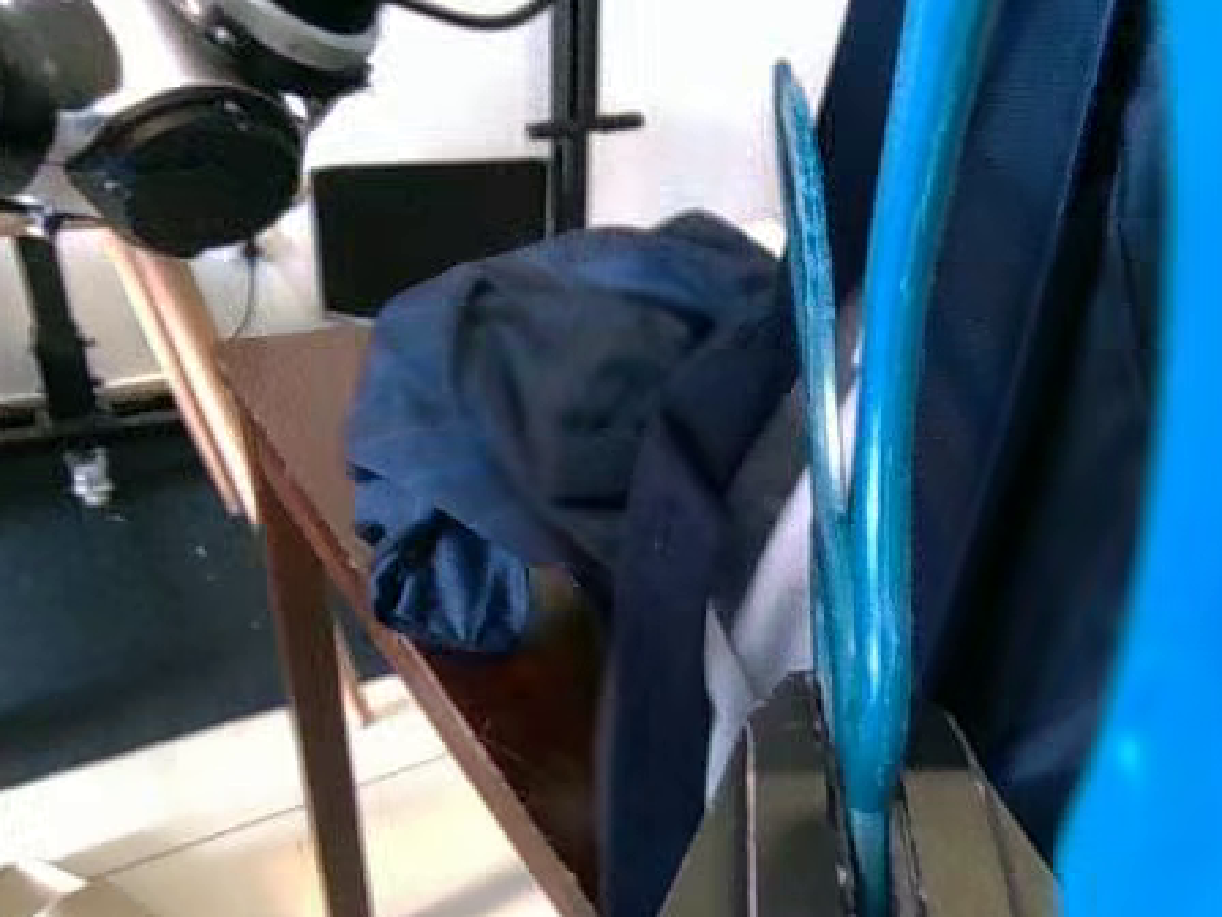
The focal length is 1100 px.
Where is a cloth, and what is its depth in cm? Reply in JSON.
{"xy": [519, 369], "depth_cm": 40.0}
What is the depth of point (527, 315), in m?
0.414
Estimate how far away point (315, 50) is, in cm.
32.0
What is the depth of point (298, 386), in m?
0.632
